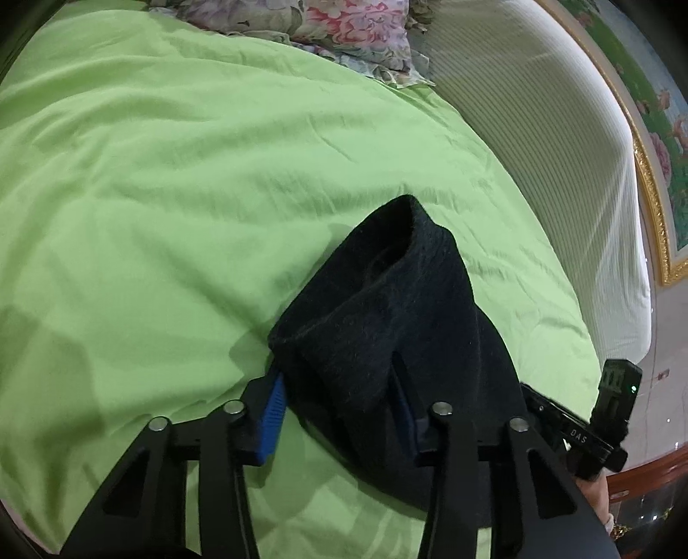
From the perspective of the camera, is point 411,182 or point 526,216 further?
point 526,216

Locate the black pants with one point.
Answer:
(387, 340)

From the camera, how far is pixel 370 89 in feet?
0.987

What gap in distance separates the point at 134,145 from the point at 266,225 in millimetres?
104

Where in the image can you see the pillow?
(344, 29)

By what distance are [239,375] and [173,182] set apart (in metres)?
0.114

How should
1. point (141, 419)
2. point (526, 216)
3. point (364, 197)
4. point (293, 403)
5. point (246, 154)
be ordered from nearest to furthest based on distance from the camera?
point (141, 419), point (293, 403), point (246, 154), point (364, 197), point (526, 216)

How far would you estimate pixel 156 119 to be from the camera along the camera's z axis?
0.121 meters

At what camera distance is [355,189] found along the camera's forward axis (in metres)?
0.206

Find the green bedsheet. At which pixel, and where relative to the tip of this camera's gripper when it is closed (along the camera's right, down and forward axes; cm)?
(172,193), offset (-9.3, -8.7, -1.0)

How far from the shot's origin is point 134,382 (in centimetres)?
8.3

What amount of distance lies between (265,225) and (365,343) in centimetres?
9.2

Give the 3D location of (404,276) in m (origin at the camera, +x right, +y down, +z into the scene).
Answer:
(0.033, -0.005, 0.131)

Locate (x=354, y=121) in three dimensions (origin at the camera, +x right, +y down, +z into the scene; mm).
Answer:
(16, -179, 246)

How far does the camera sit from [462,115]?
44.3 centimetres

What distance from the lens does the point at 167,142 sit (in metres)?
0.123

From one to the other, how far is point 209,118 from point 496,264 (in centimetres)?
35.3

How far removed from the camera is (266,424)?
7.4 cm

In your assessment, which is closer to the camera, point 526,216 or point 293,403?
point 293,403

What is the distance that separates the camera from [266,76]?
0.203 m
